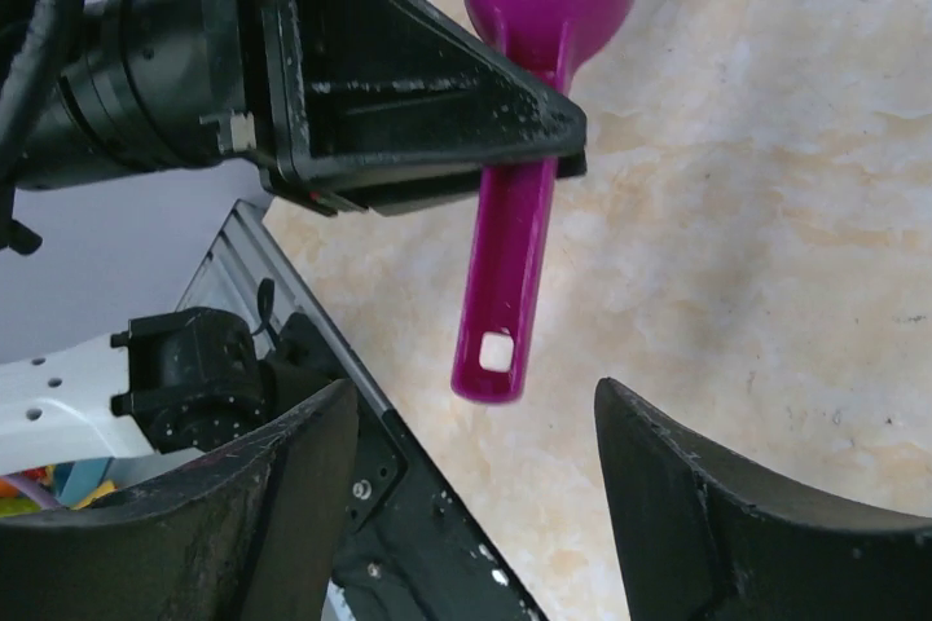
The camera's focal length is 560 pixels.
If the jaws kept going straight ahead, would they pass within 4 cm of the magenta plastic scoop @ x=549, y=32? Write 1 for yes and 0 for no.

0

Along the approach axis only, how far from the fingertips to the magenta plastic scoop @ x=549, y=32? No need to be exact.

Around 9 cm

